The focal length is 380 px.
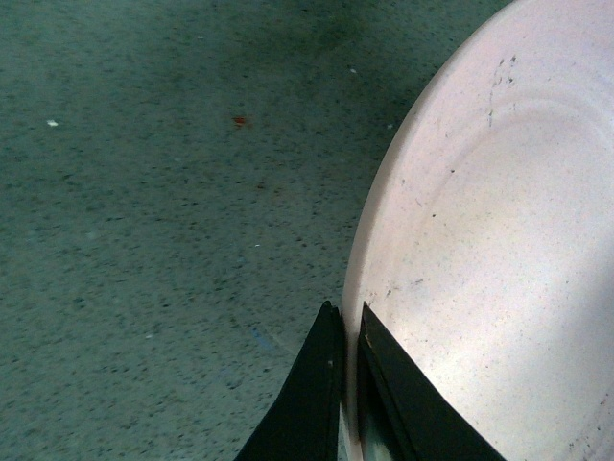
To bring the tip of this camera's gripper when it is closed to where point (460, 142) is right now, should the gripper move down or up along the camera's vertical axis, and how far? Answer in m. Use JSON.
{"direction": "up", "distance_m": 0.051}

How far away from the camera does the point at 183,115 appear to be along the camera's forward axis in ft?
0.78

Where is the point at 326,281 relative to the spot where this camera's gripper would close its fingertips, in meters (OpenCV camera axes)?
(0.004, 0.009, 0.149)

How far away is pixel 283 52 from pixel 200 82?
0.06 m

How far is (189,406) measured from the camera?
0.755 ft

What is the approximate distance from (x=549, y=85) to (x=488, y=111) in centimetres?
3.1

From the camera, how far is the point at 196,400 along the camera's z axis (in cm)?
23.1

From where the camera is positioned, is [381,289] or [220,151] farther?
[220,151]

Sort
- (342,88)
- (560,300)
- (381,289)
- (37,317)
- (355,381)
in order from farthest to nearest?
(342,88), (37,317), (560,300), (381,289), (355,381)

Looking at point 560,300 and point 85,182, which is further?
point 85,182

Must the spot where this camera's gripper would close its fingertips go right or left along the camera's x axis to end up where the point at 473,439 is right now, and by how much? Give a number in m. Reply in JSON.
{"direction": "right", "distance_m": 0.017}

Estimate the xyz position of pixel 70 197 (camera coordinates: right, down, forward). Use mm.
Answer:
(-137, -22, 220)

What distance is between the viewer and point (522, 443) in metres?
0.14

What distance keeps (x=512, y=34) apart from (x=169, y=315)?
214 millimetres

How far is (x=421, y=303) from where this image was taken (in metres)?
0.12

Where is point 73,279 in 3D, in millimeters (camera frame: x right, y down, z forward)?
(-134, 25, 219)

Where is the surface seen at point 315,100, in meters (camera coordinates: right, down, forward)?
(0.006, -0.090, 0.255)

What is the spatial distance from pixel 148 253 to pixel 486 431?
7.62 inches

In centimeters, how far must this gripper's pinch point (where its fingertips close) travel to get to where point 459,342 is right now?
5.3

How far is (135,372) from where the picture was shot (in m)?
0.22

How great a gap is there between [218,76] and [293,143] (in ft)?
0.21

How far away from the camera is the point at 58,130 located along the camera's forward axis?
0.22 meters

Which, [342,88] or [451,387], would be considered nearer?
[451,387]

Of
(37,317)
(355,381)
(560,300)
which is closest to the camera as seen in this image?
(355,381)

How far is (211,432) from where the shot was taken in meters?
0.23

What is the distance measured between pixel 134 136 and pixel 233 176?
6.3 centimetres

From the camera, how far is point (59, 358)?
0.709ft
